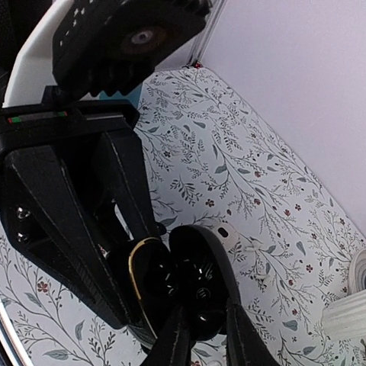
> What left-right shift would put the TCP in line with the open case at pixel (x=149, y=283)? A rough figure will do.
left by 2 cm
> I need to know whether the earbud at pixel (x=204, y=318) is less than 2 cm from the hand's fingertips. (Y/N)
Y
